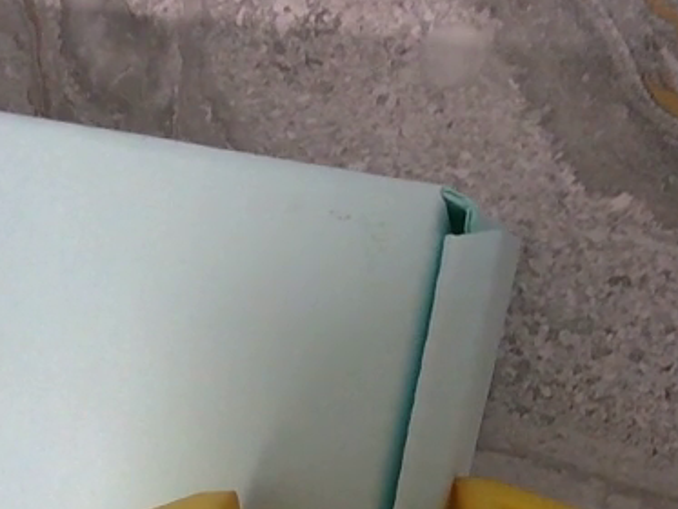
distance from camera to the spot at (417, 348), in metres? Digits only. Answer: 0.089
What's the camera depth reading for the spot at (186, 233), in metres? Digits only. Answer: 0.101
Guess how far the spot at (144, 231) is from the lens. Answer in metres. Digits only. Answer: 0.103
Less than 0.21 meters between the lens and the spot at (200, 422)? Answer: yes
